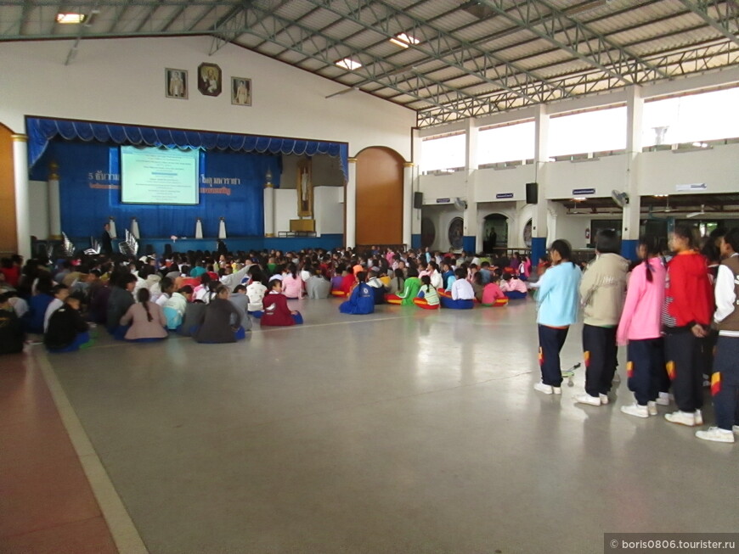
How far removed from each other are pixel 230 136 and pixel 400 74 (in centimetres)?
592

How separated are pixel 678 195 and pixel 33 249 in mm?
18901

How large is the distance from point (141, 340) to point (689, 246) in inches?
241

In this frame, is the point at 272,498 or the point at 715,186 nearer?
the point at 272,498

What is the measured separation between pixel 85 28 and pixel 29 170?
4357 mm

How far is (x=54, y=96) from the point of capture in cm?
1563

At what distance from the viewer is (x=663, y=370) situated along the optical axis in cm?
457

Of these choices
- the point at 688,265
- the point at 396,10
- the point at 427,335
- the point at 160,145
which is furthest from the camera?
the point at 160,145

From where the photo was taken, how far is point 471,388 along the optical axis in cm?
514

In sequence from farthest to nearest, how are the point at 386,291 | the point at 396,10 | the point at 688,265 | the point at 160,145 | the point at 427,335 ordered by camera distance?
1. the point at 160,145
2. the point at 396,10
3. the point at 386,291
4. the point at 427,335
5. the point at 688,265

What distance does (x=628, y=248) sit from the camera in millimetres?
15773

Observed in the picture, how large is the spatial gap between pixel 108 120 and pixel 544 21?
39.7ft

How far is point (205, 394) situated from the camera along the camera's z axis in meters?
4.96

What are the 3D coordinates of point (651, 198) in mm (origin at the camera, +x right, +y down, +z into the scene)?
(9118, -2550, 18438)

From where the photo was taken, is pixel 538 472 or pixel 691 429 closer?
pixel 538 472

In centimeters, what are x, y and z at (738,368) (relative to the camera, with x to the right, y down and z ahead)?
(233, 58, 360)

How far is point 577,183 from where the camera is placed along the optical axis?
17.3 m

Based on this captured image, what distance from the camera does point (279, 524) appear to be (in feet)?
9.15

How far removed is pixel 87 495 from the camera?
311cm

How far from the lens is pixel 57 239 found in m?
17.7

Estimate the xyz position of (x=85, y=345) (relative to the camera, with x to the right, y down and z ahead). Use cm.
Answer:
(-343, 83, 689)

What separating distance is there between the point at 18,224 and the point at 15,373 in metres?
11.9

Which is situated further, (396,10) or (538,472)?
(396,10)
